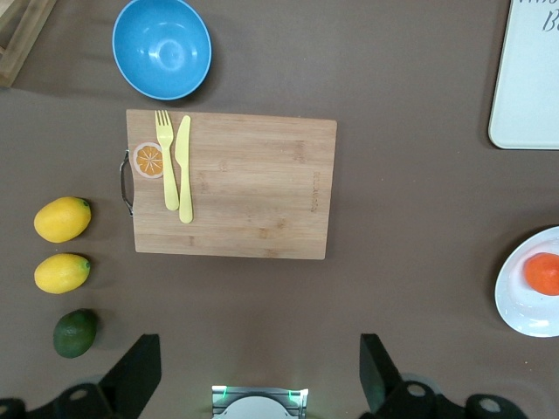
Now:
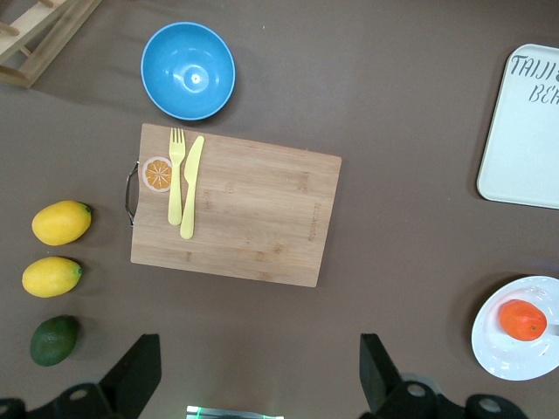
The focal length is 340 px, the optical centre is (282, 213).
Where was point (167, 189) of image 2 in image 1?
[160, 175]
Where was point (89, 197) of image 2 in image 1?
[86, 191]
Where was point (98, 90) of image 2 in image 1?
[77, 81]
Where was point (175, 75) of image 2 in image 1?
[150, 54]
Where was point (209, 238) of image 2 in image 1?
[209, 220]
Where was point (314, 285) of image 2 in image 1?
[322, 257]
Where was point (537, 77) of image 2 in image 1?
[551, 2]
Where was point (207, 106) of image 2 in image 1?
[187, 82]
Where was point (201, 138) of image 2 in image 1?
[187, 117]
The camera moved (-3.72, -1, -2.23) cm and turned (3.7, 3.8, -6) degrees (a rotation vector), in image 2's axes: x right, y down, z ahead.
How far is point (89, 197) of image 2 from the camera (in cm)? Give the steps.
In image 1: (86, 191)
Lens distortion: small
Without the rotation = (86, 191) rotated by (-3.7, -3.8, 6) degrees = (58, 190)
Disparity in x = 58 − 89 = -31 px
Pixels from centre = 58 − 282 = -224 px
Depth = (focal length × move right − pixels from centre × move ahead) ÷ disparity = (340 × (-3.72) − (-224) × (-2.23)) ÷ (-31) = (-1264.8 − 499.52) ÷ (-31) = -1764.32 ÷ (-31) = 56.9 cm
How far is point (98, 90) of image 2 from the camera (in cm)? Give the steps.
In image 1: (77, 81)
Lens distortion: small
Without the rotation = (77, 81) rotated by (-3.7, -3.8, 6) degrees = (65, 79)
Disparity in x = 65 − 98 = -33 px
Pixels from centre = 65 − 282 = -217 px
Depth = (focal length × move right − pixels from centre × move ahead) ÷ disparity = (340 × (-3.72) − (-217) × (-2.23)) ÷ (-33) = (-1264.8 − 483.91) ÷ (-33) = -1748.71 ÷ (-33) = 53.0 cm
